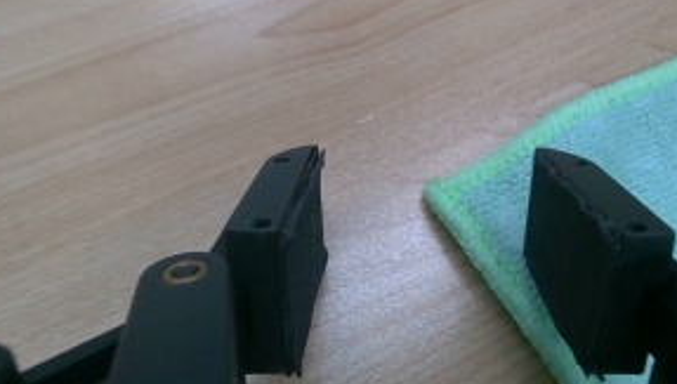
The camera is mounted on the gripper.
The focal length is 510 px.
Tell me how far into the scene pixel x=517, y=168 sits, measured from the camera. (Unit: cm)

about 11.4 cm

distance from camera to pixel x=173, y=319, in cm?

about 6.4 cm

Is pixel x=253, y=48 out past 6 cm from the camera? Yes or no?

yes

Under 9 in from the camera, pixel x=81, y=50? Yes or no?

yes

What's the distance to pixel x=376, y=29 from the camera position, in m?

about 0.145 m

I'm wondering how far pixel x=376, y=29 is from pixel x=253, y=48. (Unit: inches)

about 1.4 in

